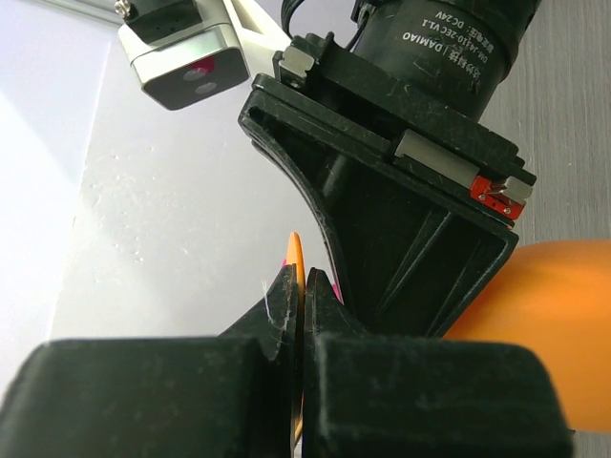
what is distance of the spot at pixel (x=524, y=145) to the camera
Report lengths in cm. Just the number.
49.4
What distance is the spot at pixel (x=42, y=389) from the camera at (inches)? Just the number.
1.2
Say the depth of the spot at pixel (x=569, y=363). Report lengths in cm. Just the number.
13.1
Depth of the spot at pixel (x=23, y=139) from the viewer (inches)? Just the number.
25.1
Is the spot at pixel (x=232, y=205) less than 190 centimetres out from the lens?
yes
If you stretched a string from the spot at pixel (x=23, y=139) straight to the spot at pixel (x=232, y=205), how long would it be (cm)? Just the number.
37.6
